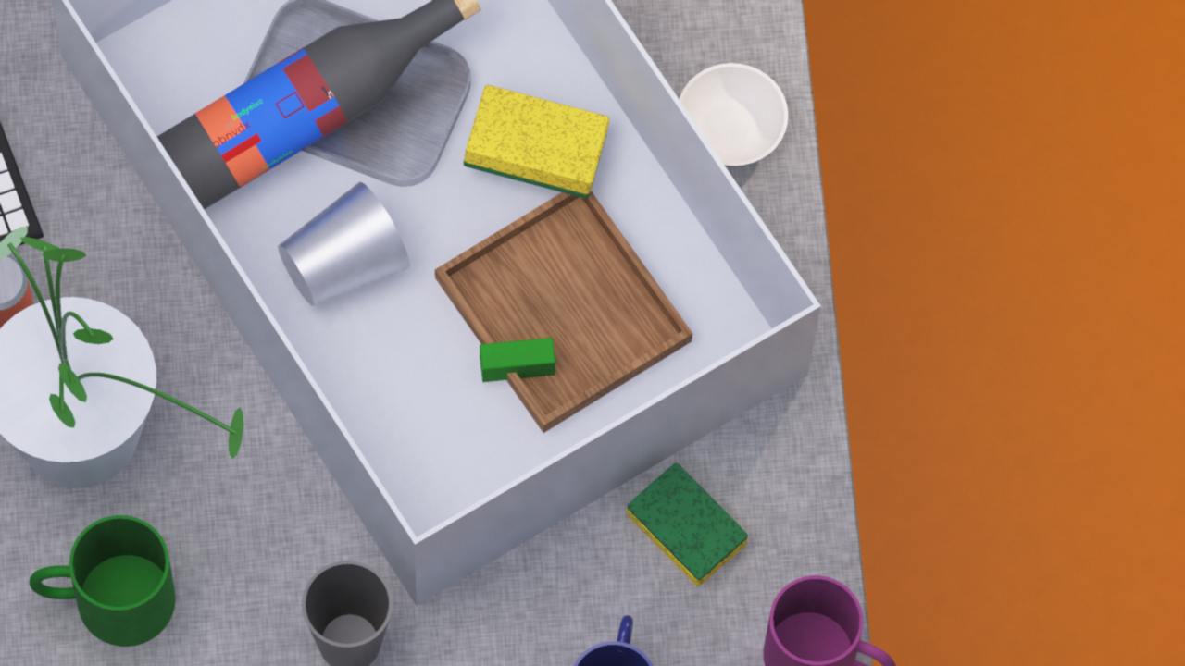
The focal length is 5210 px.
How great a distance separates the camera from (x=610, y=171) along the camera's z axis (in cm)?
459.3

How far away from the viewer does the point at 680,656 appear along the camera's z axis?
4.441 m

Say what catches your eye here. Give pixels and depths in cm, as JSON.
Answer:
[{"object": "cup", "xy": [347, 612], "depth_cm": 443.9}, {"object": "bottle", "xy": [301, 99], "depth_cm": 450.9}]

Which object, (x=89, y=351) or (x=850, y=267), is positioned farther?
(x=850, y=267)

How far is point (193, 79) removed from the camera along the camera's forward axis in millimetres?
4614

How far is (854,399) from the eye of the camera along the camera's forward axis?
5.298 metres

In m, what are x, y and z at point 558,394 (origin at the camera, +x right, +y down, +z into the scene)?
(-0.029, 0.053, 4.515)

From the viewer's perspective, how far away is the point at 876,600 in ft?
17.136

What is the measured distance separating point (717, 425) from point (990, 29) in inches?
41.95

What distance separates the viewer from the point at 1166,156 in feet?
17.716

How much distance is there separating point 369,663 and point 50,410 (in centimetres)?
34.8

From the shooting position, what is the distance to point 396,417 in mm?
4507

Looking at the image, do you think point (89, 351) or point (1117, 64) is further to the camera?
point (1117, 64)

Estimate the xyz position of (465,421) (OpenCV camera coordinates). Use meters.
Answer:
(-0.110, 0.077, 4.508)

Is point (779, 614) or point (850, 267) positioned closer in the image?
point (779, 614)

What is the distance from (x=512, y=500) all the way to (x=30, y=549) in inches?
17.04

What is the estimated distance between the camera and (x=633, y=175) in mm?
4592

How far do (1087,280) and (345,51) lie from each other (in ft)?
3.676
